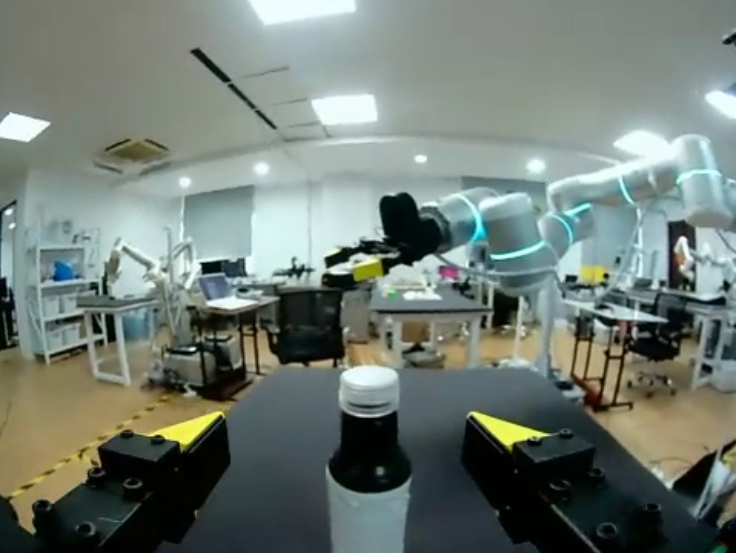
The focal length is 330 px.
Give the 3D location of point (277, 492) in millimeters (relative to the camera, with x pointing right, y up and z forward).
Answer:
(-106, -266, 326)

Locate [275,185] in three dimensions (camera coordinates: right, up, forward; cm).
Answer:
(-113.2, 115.5, 385.0)

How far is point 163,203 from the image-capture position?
388.7cm

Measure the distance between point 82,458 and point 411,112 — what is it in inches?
132.05

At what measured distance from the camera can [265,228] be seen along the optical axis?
3857mm

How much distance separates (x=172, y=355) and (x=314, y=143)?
7.337 ft

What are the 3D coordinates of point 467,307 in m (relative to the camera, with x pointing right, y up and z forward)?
(0.542, -0.166, 1.701)

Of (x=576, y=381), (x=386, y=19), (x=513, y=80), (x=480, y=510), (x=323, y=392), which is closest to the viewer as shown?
(x=480, y=510)

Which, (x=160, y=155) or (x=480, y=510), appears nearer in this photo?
(x=480, y=510)

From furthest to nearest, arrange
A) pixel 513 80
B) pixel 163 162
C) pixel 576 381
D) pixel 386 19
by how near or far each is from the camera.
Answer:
pixel 163 162 → pixel 576 381 → pixel 513 80 → pixel 386 19

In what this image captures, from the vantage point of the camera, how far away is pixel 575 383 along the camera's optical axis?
2393 mm

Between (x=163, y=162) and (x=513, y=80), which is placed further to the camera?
(x=163, y=162)

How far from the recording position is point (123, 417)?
157.6 centimetres

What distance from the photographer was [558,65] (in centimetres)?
154.2

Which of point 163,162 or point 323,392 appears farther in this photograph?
point 163,162

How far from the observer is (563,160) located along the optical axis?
9.856 feet

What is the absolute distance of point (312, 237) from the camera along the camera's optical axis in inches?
151.08

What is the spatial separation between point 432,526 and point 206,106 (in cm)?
268.7

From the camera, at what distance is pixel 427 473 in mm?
366

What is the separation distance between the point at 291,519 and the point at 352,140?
3.024 meters

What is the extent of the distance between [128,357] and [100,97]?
2620 mm

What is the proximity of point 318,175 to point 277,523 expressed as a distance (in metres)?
3.808

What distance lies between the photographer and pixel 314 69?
178.9 centimetres
